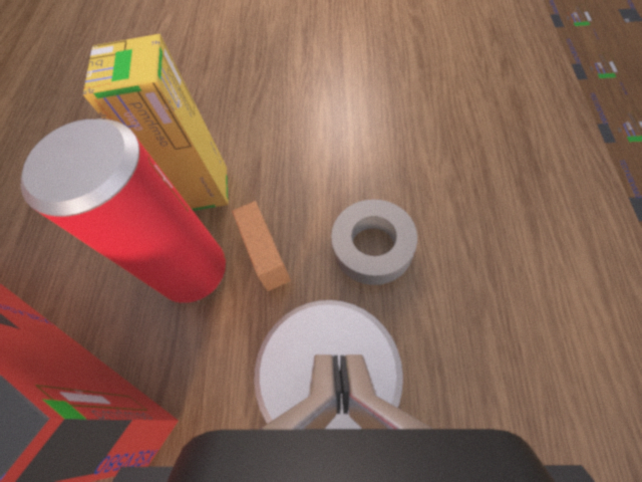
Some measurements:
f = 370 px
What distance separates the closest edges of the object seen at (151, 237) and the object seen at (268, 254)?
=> Approx. 19 mm
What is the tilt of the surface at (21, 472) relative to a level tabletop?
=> Approx. 90 deg
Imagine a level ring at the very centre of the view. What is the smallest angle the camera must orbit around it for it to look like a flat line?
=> Approx. 63 deg
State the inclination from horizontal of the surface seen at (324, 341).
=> Approx. 0 deg
